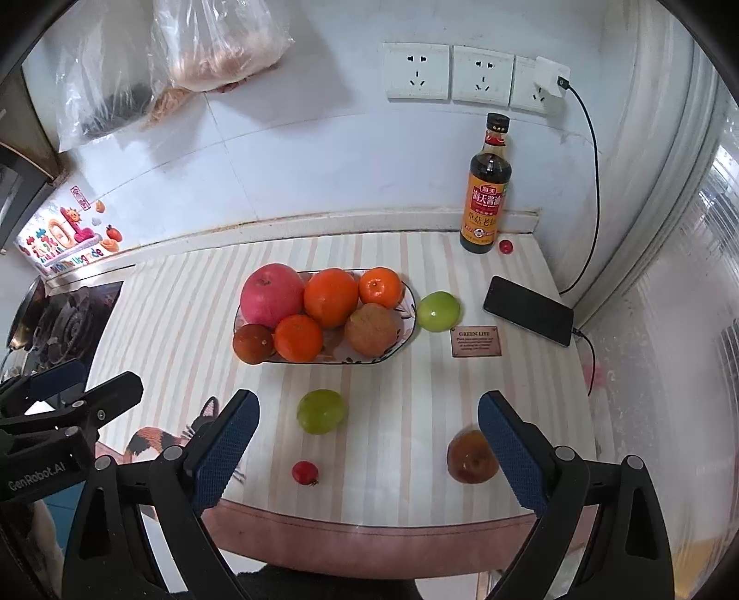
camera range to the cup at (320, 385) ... No cup visible
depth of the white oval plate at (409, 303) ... 402mm
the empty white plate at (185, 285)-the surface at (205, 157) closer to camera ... Not found
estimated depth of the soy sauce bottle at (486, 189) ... 360mm
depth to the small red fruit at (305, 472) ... 297mm
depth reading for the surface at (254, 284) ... 366mm
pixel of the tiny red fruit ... (506, 246)
